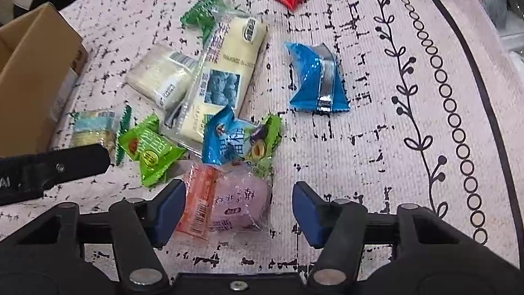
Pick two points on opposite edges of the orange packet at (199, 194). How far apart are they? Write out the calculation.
Actual size ≈ 5.2 cm
Edges: (191, 236), (205, 164)
Apparent size = √((205 - 191)² + (236 - 164)²) = 73 px
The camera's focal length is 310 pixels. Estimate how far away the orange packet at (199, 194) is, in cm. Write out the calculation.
Depth = focal length · actual size / apparent size = 310 · 5.2 / 73 = 22.1 cm
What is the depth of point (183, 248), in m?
0.200
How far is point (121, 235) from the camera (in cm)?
7.2
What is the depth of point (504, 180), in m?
0.143
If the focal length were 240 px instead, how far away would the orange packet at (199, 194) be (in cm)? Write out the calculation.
Depth = focal length · actual size / apparent size = 240 · 5.2 / 73 = 17.1 cm
